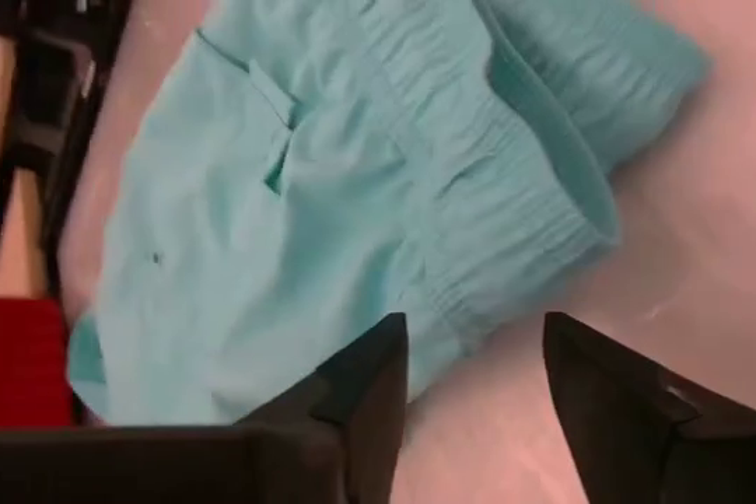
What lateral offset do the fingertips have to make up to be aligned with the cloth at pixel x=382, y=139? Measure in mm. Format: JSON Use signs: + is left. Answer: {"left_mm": 30}
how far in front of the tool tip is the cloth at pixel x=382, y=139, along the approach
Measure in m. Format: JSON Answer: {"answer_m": 0.085}
